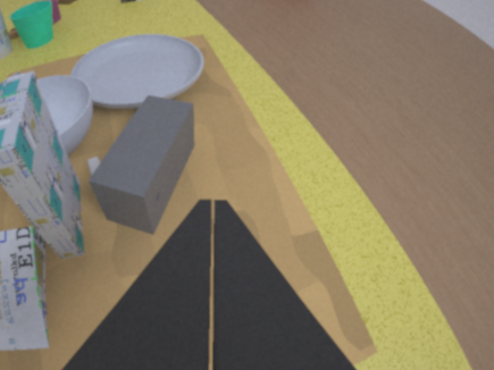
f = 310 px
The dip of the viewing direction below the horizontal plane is 52 deg.
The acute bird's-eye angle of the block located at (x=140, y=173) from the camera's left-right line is 77 deg.
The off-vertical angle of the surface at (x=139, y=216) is 0 deg.
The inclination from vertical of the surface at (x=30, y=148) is 0 deg.
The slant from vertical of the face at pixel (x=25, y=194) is 0 deg.
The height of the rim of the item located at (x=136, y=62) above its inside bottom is 21 mm.
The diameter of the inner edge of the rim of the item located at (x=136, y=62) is 190 mm.
